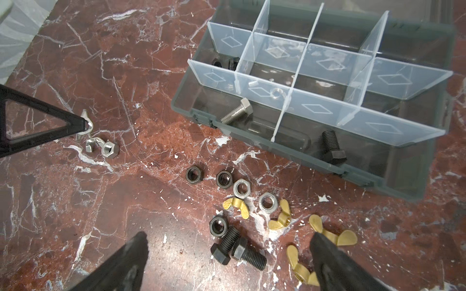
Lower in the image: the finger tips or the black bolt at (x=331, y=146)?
In the image, the finger tips appear lower than the black bolt at (x=331, y=146).
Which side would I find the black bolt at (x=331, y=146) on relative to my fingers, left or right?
Right.
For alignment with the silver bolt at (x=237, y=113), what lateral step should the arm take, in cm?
Estimate: 1.8 cm to the right.
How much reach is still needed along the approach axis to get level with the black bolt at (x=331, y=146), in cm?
Looks like 12.2 cm.
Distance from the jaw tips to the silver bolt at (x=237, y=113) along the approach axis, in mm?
176 mm or so.
